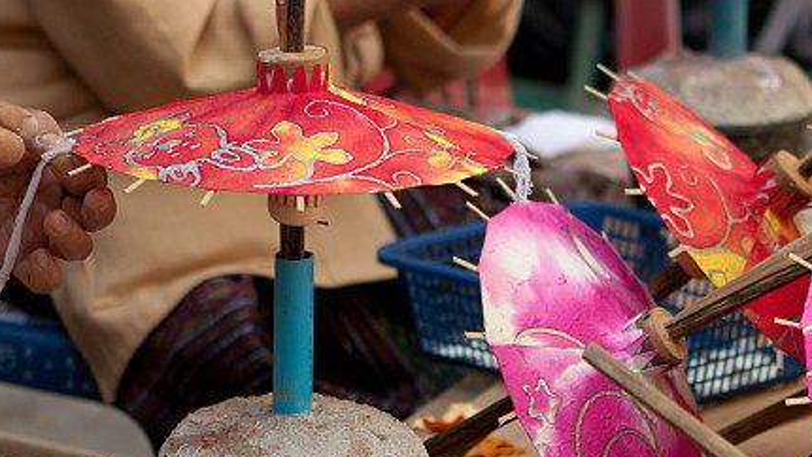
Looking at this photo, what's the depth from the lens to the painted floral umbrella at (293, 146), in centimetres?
126.4 centimetres

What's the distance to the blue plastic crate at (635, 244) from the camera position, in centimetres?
191.2 centimetres

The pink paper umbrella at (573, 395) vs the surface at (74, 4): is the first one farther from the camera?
no

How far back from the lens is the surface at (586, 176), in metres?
2.178 metres

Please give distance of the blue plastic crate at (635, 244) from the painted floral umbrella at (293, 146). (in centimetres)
67.2 centimetres

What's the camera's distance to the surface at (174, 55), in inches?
75.5 inches

